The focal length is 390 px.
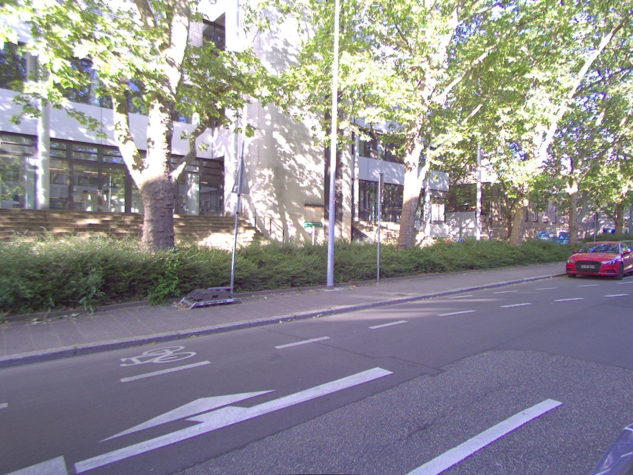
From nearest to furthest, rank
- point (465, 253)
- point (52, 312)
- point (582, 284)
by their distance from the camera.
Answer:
point (52, 312)
point (582, 284)
point (465, 253)

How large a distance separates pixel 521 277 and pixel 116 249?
13049mm

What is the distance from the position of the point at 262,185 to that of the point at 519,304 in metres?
13.2

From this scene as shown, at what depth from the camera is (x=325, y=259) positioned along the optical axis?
11.6 metres

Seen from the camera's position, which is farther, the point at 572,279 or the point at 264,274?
the point at 572,279

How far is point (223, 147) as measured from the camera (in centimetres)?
2111

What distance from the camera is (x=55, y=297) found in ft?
22.7

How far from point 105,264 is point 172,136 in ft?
10.1

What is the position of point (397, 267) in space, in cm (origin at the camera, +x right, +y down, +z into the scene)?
(263, 94, 1267)

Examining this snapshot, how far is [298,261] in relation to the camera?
10955 mm

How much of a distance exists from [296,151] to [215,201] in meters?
7.36

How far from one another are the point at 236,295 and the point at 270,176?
35.9ft

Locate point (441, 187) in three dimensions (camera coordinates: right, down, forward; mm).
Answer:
(11619, -4450, 36270)

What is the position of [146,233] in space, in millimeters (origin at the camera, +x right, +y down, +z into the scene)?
(-3683, -81, 8556)

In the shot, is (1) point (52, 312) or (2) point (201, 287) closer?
(1) point (52, 312)

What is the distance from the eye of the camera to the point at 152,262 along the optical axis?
7961 mm

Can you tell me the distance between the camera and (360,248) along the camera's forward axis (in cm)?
1385

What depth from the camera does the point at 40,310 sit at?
676 cm

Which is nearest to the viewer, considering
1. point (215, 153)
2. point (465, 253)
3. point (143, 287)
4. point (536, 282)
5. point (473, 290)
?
point (143, 287)

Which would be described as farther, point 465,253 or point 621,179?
point 621,179

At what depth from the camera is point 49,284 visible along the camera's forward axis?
6733mm

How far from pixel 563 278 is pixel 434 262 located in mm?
5221

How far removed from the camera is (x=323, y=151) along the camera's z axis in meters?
20.9
